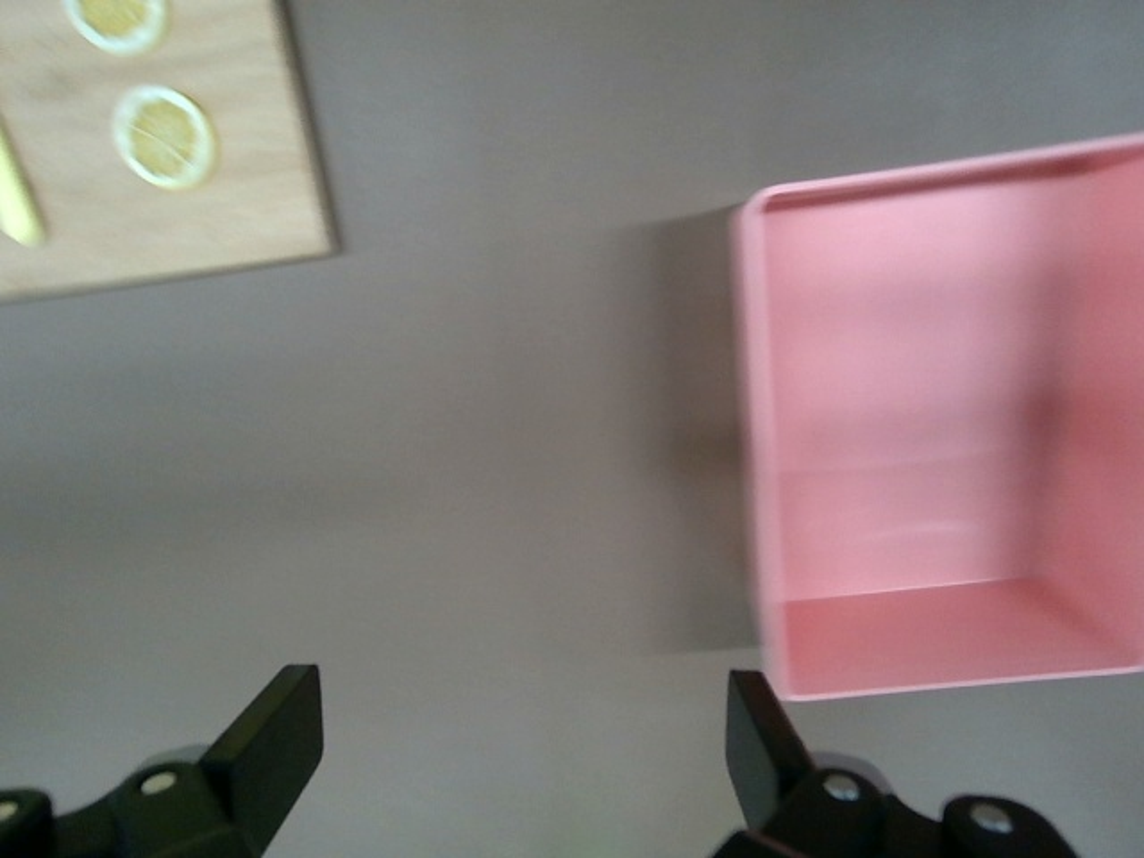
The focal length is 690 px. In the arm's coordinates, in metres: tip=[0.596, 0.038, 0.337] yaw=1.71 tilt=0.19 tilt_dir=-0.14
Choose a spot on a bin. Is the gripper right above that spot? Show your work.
Bin: at (930, 412)
Spot straight below the gripper: (581, 373)
Error right in the picture ≈ 0.246 m
Error up in the picture ≈ -0.027 m
Picture right, in the arm's axes = (cos(yaw), sin(yaw)) = (cos(1.71), sin(1.71)) = (-0.139, 0.990)
Picture up, in the arm's axes = (-sin(yaw), cos(yaw)) = (-0.990, -0.139)
Move = error right · picture right + error up · picture up = 0.246 · (-0.139, 0.990) + (-0.027) · (-0.990, -0.139) = (-0.007, 0.247) m
Goal = tip + move = (0.596, 0.038) + (-0.007, 0.247) = (0.589, 0.285) m
Distance to move = √((-0.007)² + 0.247²) = 0.247 m
Lined up (within 0.02 m)? 0.247 ≥ 0.02, so no
